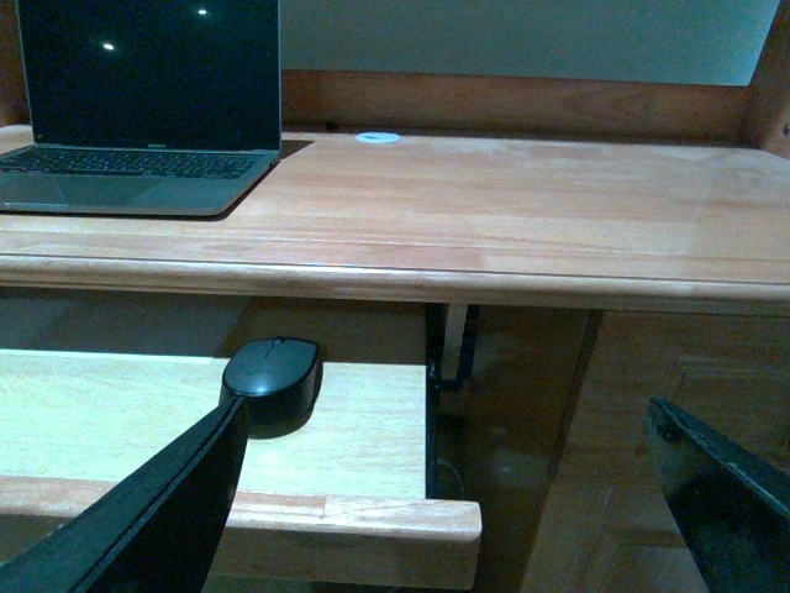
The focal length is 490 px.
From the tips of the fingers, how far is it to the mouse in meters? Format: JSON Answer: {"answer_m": 0.204}
